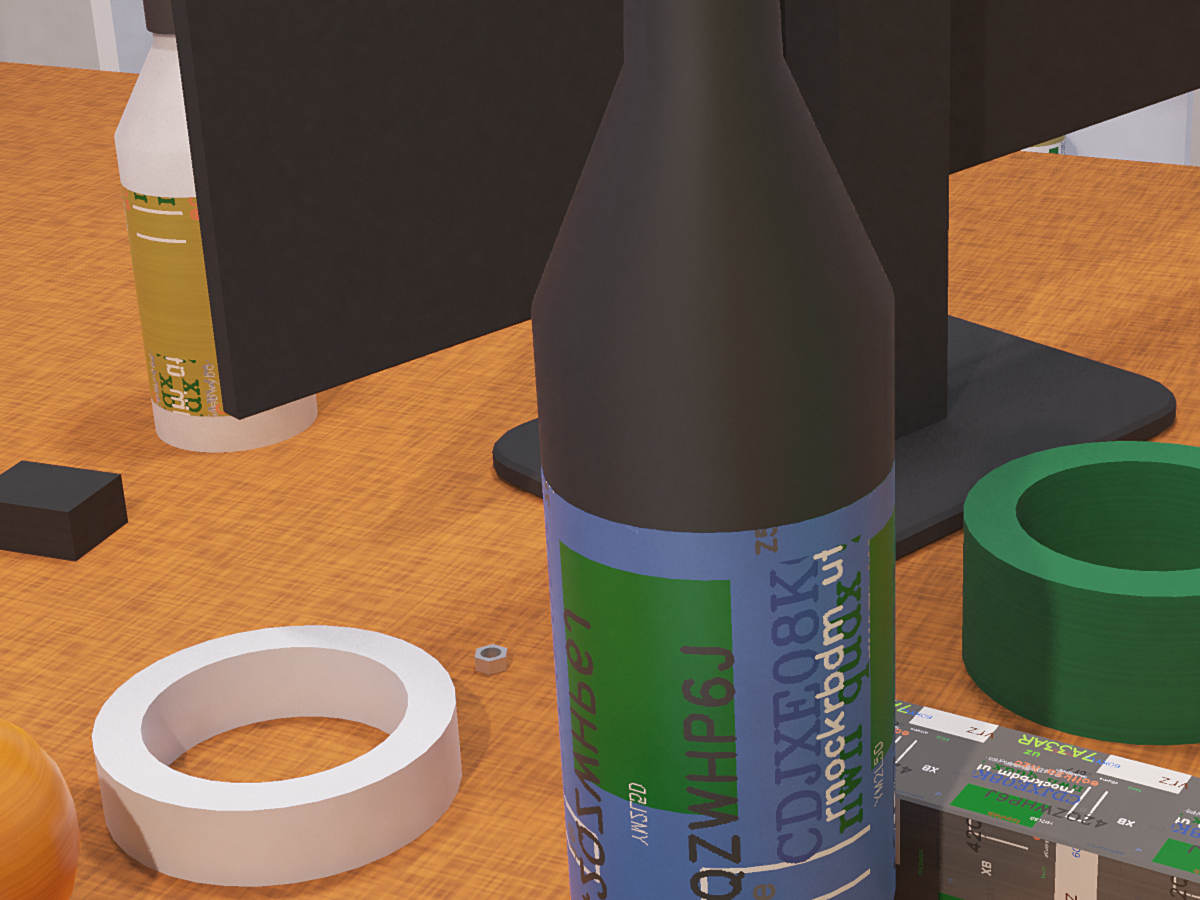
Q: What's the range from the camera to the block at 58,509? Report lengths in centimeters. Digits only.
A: 81.0
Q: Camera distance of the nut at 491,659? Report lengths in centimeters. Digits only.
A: 72.5
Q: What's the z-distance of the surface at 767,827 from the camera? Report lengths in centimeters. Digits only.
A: 49.8
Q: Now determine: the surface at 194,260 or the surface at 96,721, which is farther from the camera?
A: surface at 194,260
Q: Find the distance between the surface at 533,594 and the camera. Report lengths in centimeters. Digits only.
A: 77.4
